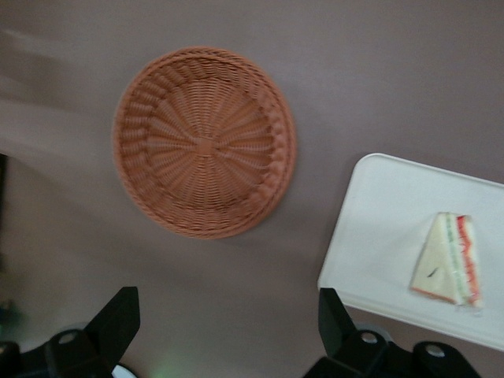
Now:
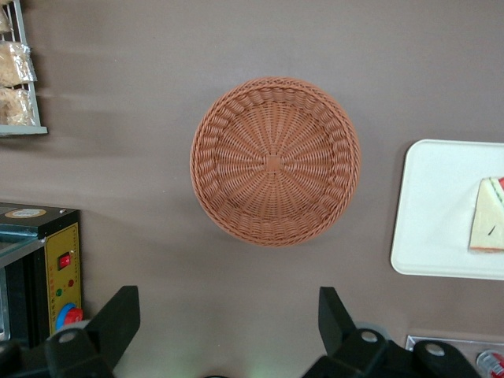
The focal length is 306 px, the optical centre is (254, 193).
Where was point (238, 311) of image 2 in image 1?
[148, 299]
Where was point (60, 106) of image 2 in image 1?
[0, 41]
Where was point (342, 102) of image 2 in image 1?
[294, 94]
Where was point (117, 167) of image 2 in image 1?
[50, 118]
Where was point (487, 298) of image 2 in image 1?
hidden
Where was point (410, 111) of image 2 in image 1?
[369, 118]
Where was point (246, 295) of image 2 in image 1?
[159, 284]
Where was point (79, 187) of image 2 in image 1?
[9, 131]
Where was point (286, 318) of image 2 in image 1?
[197, 318]
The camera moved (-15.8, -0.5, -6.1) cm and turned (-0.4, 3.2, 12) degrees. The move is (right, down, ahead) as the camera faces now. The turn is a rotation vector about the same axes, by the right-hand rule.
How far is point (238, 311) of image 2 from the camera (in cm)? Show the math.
Match in image 1: (148, 299)
Lens distortion: small
With the camera's turn undone = (148, 299) rotated by (0.4, -3.2, -12) degrees = (154, 320)
Parallax in x = 154 − 238 = -84 px
Pixels from centre = 154 − 254 = -100 px
Depth = (focal length × move right − pixels from centre × move ahead) / parallax = (306 × (-15.8) − (-100) × (-6.1)) / (-84) = (-4834.8 − 610) / (-84) = -5444.8 / (-84) = 64.8 cm
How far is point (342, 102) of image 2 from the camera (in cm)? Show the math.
Match in image 1: (294, 94)
Lens distortion: small
With the camera's turn undone = (294, 94) rotated by (0.4, -3.2, -12) degrees = (255, 88)
Parallax in x = 255 − 342 = -87 px
Pixels from centre = 255 − 254 = 1 px
Depth = (focal length × move right − pixels from centre × move ahead) / parallax = (306 × (-15.8) − 1 × (-6.1)) / (-87) = (-4834.8 − (-6.1)) / (-87) = -4828.7 / (-87) = 55.5 cm
